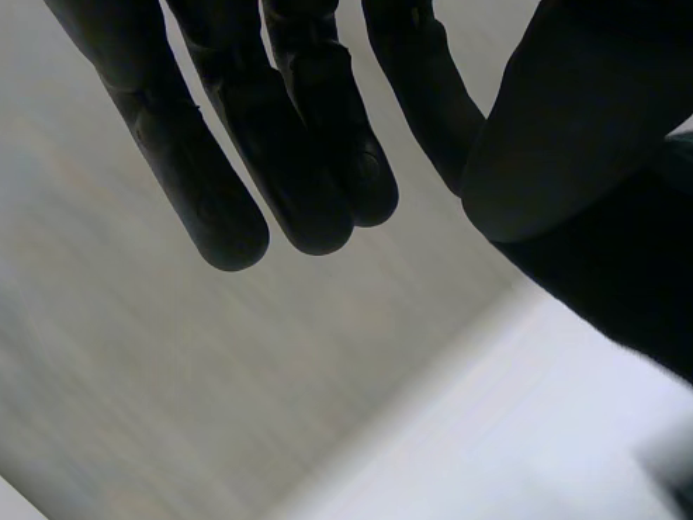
Quick one: depth of point <85, 139>? Answer in a sentence. -> The camera sees point <85, 139> at a depth of 59.9 cm.
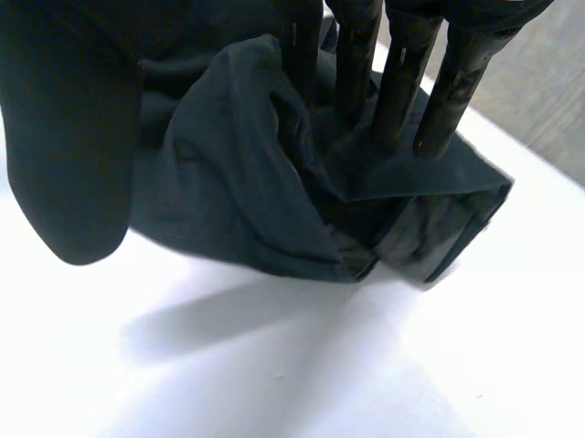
Quick one: depth of point <537, 193>? Answer in a sentence. -> The camera sees point <537, 193> at a depth of 52.8 cm.
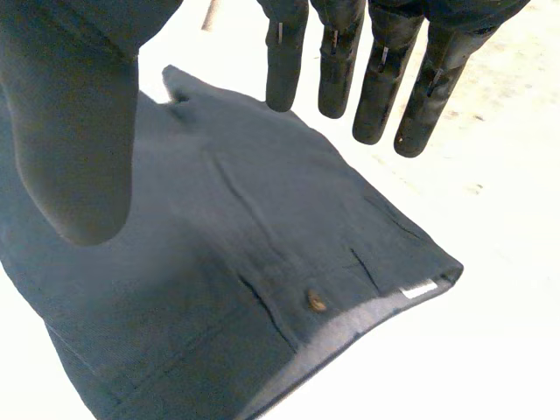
Quick one: depth of point <465, 205>? Answer in a sentence. -> The camera sees point <465, 205> at a depth of 62.2 cm.
